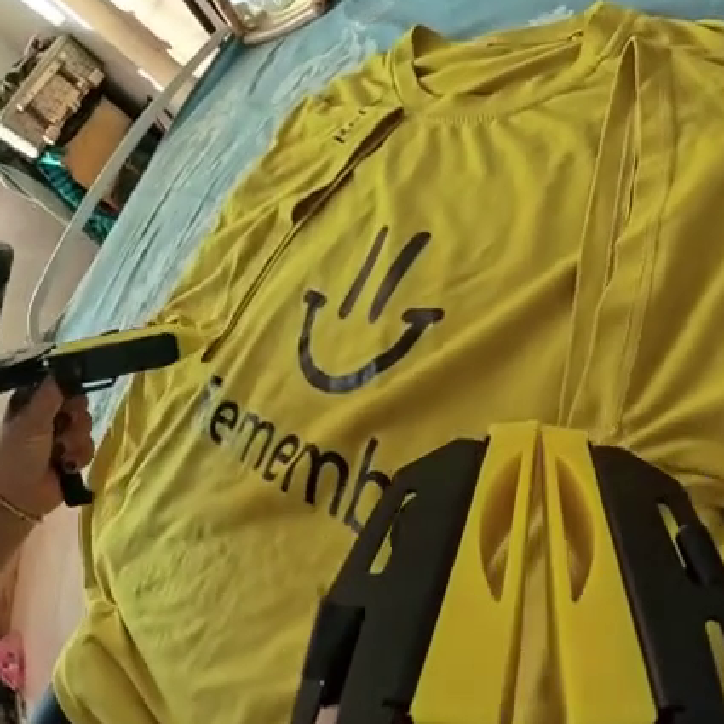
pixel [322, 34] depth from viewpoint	88cm
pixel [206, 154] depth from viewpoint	94cm
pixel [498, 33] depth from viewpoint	45cm
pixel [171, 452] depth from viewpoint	50cm
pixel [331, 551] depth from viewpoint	30cm
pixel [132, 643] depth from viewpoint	43cm
